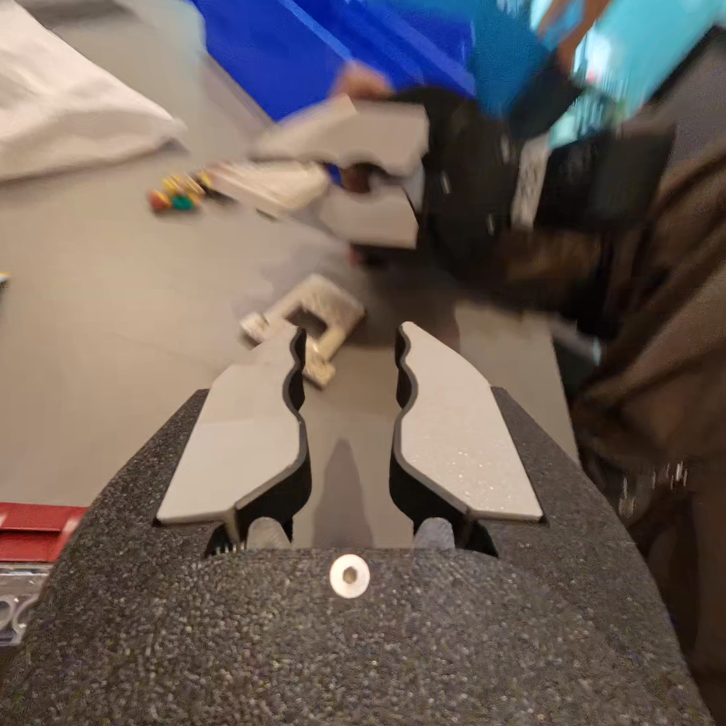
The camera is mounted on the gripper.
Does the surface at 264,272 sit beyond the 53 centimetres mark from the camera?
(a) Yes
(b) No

b

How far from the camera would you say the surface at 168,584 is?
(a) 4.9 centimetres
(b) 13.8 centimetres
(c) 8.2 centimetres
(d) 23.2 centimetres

a

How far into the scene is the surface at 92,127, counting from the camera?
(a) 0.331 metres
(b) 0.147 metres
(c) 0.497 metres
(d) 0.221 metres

d

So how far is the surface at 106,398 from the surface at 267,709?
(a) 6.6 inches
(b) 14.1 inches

a

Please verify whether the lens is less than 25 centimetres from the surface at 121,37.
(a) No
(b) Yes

a

